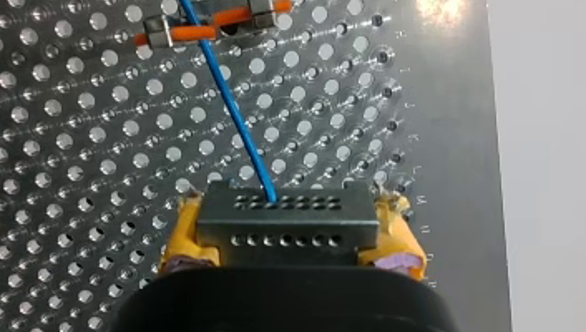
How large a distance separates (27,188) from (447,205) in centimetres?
26.9

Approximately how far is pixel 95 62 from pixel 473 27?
225 mm

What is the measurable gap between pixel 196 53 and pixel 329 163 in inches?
4.27

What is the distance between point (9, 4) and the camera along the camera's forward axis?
27.9 cm

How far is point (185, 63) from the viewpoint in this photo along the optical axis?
298 millimetres

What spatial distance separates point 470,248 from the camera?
348 mm

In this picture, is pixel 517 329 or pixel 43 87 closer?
pixel 43 87

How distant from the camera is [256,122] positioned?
32.1cm

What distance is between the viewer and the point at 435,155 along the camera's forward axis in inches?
13.02

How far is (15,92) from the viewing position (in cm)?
29.0

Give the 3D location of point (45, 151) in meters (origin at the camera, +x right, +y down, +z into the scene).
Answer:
(-0.148, -0.008, 0.299)

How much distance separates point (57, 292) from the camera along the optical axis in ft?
1.056

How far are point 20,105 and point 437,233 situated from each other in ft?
0.902

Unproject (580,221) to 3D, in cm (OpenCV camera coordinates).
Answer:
(20.4, 4.0, 35.7)

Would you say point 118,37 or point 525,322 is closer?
point 118,37

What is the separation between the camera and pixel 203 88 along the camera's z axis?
302 mm
